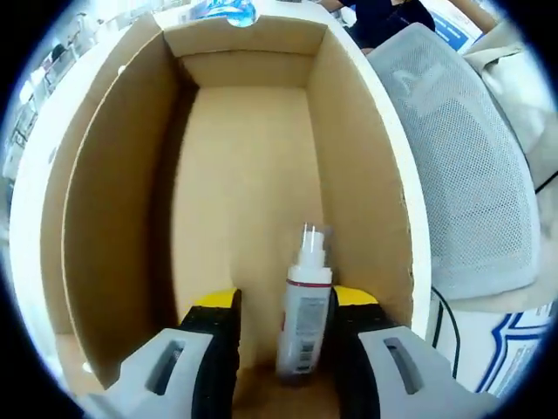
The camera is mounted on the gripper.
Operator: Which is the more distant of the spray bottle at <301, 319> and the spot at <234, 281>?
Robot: The spot at <234, 281>
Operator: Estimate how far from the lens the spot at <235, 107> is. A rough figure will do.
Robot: Roughly 163 millimeters
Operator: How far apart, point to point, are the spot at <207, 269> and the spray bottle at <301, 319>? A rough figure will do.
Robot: Roughly 80 millimeters
